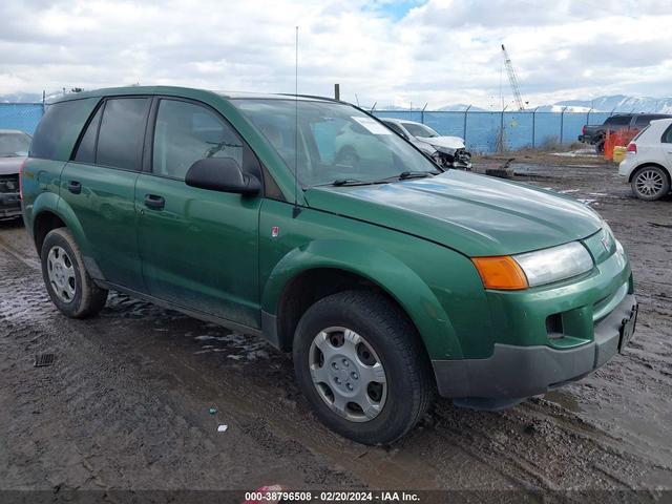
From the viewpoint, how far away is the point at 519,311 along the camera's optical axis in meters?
2.54

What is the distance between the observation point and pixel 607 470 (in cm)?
281

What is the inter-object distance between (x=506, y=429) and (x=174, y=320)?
286cm

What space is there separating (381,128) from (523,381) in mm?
2389

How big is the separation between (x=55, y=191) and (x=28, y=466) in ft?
8.01

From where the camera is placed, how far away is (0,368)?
160 inches

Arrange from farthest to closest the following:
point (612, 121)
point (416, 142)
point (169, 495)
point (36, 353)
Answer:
point (612, 121)
point (416, 142)
point (36, 353)
point (169, 495)

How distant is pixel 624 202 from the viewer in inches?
460

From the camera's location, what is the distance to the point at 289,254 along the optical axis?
10.3 ft

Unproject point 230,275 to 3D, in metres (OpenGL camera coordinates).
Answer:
(-0.62, -0.14, -3.47)

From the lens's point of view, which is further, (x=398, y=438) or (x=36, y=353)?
(x=36, y=353)

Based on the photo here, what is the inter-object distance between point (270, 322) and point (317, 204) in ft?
2.42

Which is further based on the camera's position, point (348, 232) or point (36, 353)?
point (36, 353)

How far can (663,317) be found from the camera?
4863mm

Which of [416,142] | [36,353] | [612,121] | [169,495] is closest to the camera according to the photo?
[169,495]

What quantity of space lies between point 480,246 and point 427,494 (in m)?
1.14

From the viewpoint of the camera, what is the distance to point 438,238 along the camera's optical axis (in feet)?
8.87

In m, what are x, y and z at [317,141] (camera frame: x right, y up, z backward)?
(-0.12, 0.71, -3.78)

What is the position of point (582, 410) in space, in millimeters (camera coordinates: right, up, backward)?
(1412, -906, -3400)

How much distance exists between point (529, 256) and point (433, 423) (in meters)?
1.16

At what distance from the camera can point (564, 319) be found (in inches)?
105

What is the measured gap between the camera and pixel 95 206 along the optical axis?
14.1 ft

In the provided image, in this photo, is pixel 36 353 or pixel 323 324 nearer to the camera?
pixel 323 324
